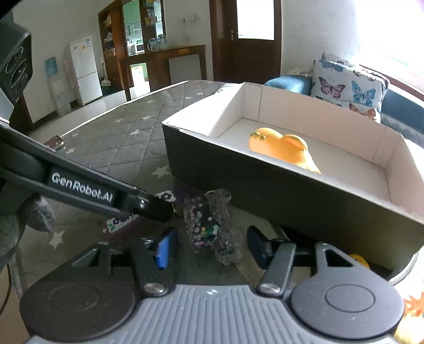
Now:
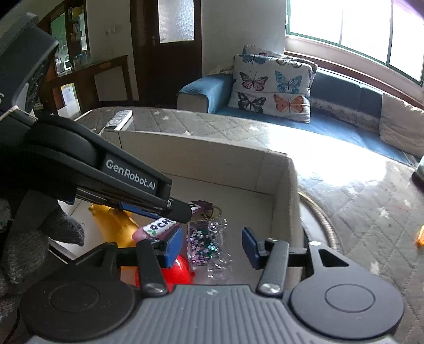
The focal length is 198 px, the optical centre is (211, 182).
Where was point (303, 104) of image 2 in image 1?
[375, 117]
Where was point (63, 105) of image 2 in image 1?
[132, 85]
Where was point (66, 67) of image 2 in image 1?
[138, 50]
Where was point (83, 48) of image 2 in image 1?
[159, 33]
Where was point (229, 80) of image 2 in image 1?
[308, 83]
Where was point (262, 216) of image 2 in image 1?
[380, 181]
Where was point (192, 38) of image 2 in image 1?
[272, 38]
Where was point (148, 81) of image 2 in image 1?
[224, 74]
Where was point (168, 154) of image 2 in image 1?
[307, 114]
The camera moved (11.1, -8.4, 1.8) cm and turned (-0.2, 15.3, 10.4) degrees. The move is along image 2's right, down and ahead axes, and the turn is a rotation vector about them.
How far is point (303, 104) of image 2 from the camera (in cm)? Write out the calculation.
Same point in image 1: (375, 117)
Lens distortion: too large to triangulate
Depth by eye ≈ 124.4 cm
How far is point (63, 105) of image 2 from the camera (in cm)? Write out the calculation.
Same point in image 1: (132, 85)
Lens distortion: too large to triangulate
Depth by eye ≈ 284.5 cm
